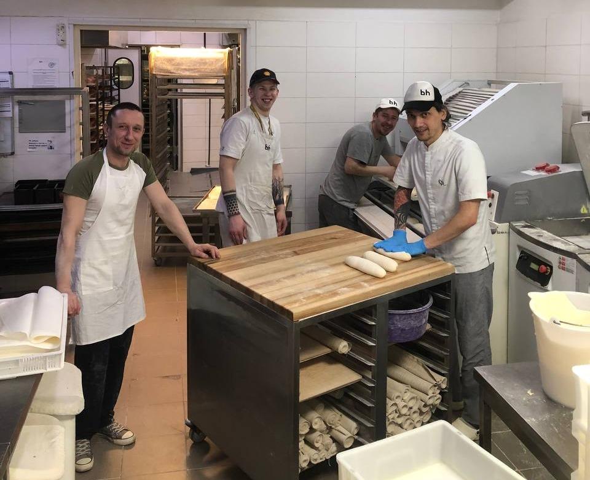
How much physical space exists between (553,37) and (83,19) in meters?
3.28

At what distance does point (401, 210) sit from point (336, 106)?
2.21m

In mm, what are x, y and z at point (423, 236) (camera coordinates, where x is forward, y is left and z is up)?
(3723, -685, 18)

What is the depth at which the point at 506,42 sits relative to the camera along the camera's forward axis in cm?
530

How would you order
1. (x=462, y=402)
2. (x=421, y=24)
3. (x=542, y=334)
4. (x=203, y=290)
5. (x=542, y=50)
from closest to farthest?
(x=542, y=334) → (x=203, y=290) → (x=462, y=402) → (x=542, y=50) → (x=421, y=24)

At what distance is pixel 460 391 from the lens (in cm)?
342

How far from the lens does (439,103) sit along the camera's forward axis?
3.01 meters

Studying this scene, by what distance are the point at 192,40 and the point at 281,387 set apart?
9001mm

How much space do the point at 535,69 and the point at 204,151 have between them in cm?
695

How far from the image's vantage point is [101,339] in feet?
9.70

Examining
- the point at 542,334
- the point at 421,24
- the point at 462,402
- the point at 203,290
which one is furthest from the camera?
the point at 421,24

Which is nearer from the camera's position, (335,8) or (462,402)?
(462,402)

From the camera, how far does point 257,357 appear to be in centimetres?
257

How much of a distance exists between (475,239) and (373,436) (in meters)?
1.01

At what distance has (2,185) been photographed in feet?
17.2

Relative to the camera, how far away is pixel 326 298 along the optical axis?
2.43 meters

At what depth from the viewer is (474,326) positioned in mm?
3205

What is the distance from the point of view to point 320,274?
270cm

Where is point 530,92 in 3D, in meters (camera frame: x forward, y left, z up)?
(4.00, -1.35, 0.84)

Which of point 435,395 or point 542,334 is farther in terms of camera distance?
point 435,395

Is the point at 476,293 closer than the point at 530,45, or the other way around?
the point at 476,293

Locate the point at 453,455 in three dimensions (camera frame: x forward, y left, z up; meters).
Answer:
(1.69, -0.38, -0.52)

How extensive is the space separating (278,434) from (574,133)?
215 cm
